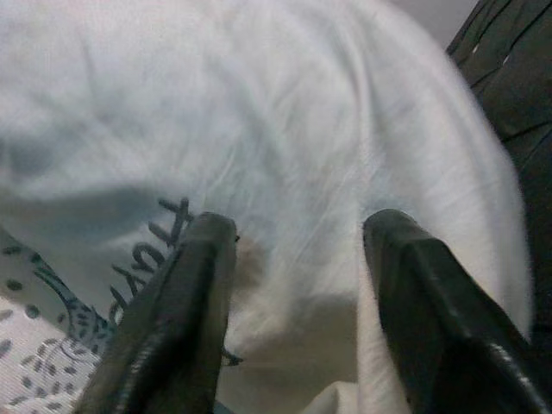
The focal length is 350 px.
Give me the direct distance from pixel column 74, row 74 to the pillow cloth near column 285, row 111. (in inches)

3.1 inches.

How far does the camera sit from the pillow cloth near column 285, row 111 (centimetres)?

12.3 centimetres.

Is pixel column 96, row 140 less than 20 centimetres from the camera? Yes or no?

Yes.

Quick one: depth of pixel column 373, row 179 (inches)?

4.5 inches.

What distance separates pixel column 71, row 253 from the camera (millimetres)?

150 millimetres.

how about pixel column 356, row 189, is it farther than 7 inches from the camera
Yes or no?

No.

